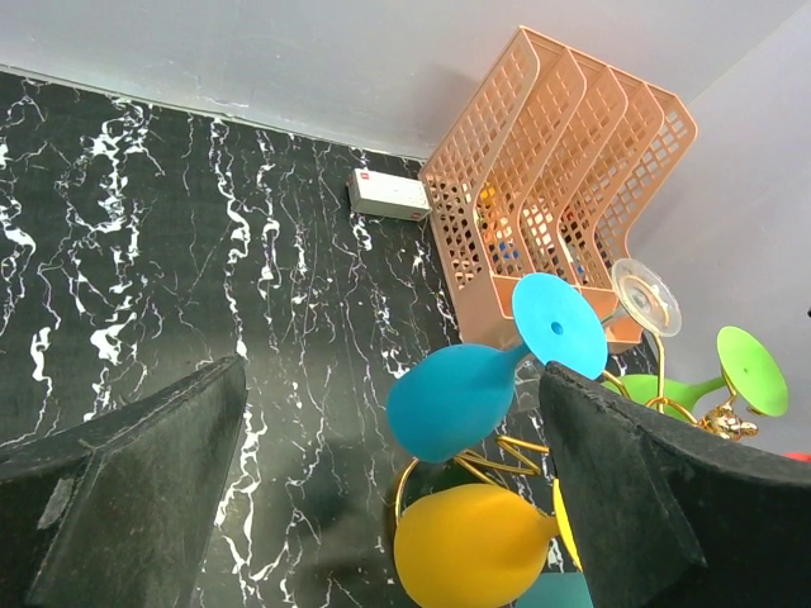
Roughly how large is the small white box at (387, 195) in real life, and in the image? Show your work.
Physical span ≈ 11.9 cm
Edge pixels: (349, 188), (428, 204)
Apparent span = √((428 - 349)² + (204 - 188)²) = 81 px
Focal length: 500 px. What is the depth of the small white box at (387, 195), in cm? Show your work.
Depth = focal length × physical span / apparent span = 500 × 11.9 / 81 = 73.5 cm
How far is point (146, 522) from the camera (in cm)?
9.1
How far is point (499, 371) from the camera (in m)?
0.342
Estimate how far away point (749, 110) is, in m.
0.800
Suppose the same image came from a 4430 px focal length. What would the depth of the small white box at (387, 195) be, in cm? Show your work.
Depth = focal length × physical span / apparent span = 4430 × 11.9 / 81 = 650.8 cm
